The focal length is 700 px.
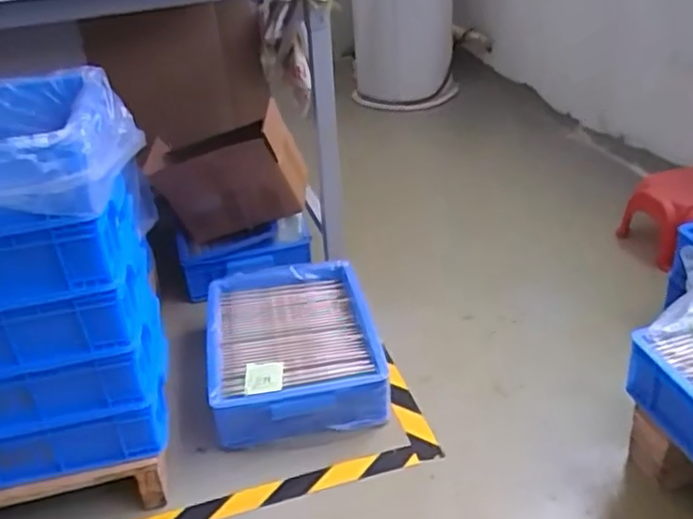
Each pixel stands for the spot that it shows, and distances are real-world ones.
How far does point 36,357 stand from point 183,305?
2.314 feet

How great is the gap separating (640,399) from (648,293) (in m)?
0.75

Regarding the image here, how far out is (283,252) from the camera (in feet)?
5.51

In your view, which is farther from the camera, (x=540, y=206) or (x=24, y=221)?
(x=540, y=206)

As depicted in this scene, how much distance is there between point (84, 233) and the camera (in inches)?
35.26

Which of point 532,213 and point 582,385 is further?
point 532,213

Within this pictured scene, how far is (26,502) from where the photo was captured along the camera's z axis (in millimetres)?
1068

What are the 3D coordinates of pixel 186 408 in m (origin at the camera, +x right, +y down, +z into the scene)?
(-0.347, 0.323, 1.508)

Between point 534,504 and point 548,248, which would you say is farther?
point 548,248

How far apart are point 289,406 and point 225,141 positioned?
66.1 cm

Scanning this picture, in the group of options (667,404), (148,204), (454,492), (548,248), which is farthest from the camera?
(548,248)

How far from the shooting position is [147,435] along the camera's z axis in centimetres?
108.1

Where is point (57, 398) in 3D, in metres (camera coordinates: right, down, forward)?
(-0.422, 0.202, 1.016)

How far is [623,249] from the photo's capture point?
181.3cm

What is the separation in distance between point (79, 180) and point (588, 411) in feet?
3.03

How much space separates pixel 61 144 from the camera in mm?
826

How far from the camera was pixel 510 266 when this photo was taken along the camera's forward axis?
6.604 ft

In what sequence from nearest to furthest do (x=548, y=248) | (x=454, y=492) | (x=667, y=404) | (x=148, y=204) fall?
(x=667, y=404) < (x=454, y=492) < (x=148, y=204) < (x=548, y=248)

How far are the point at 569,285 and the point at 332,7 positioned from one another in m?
0.95

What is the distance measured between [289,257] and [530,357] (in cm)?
61.2

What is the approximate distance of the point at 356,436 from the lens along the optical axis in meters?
1.25

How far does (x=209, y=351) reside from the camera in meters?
1.25

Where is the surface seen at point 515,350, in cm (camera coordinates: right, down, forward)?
(35.7, 19.3, 147.2)
